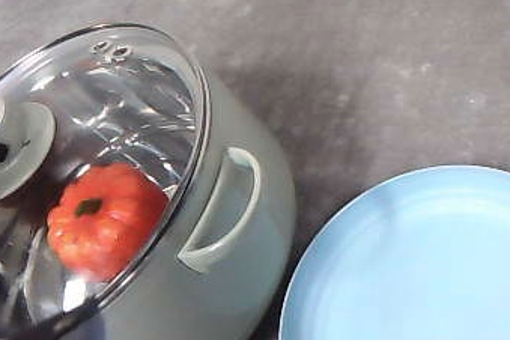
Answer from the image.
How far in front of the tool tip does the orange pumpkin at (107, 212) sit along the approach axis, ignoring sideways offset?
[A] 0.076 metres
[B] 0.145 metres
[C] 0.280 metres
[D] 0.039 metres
[C]
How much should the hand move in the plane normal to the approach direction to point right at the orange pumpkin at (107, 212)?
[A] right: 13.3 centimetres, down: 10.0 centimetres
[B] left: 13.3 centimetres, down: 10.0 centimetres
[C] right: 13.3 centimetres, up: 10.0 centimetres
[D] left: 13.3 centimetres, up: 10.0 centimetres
[B]
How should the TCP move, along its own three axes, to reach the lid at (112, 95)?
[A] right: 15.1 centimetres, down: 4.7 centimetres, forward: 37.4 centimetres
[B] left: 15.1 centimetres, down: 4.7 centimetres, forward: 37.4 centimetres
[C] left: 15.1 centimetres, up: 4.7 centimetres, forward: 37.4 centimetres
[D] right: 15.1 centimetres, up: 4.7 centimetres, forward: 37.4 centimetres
[B]
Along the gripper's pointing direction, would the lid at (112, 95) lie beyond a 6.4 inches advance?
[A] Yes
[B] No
[A]
